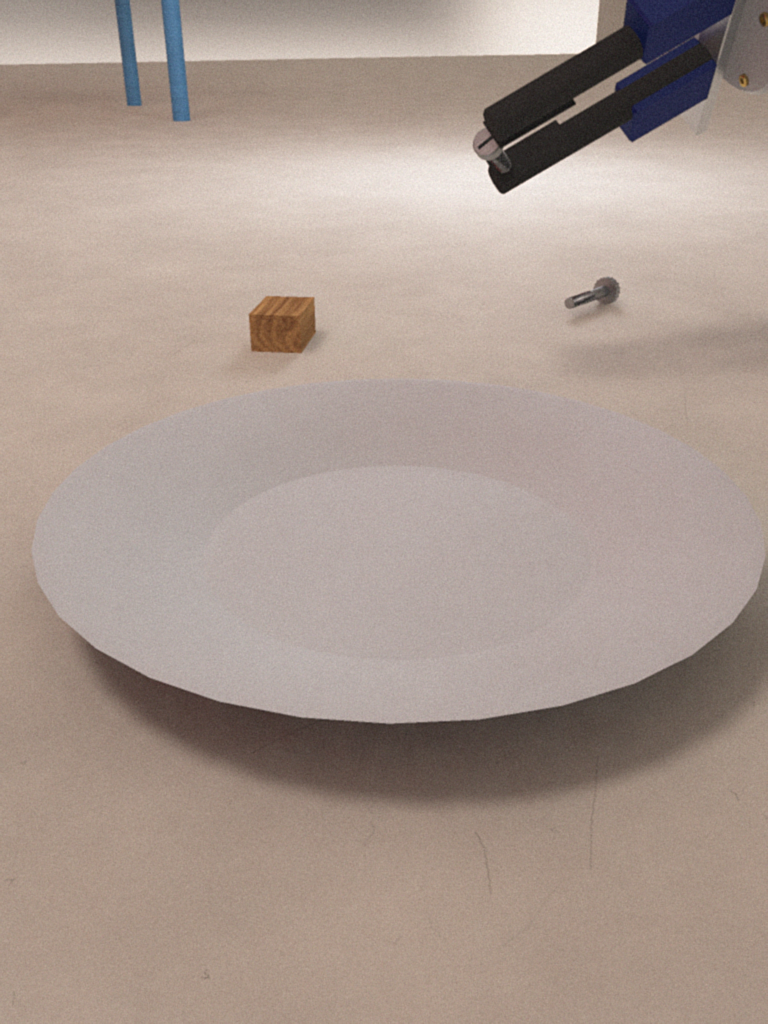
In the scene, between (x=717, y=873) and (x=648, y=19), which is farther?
(x=648, y=19)

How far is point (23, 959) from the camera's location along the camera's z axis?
151 millimetres

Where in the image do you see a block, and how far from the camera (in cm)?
(282, 324), 42.5 cm

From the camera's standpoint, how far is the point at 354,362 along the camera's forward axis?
418 mm

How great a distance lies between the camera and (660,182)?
0.893m

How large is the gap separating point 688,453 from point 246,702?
164mm

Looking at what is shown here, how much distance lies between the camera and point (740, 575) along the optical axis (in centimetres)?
21.7

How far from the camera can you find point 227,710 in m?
0.205

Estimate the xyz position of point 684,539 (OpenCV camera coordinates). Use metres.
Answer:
(0.079, 0.007, 0.244)

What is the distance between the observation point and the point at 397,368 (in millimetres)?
410

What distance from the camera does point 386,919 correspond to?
15.7cm

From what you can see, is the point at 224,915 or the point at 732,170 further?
the point at 732,170

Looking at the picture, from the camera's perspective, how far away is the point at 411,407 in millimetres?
327

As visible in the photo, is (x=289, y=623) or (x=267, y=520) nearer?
(x=289, y=623)

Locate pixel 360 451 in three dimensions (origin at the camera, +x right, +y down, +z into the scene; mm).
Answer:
(-8, -20, 313)

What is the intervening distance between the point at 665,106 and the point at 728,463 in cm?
15.9

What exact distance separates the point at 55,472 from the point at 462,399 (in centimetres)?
14.2

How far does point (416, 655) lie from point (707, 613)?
0.065 m
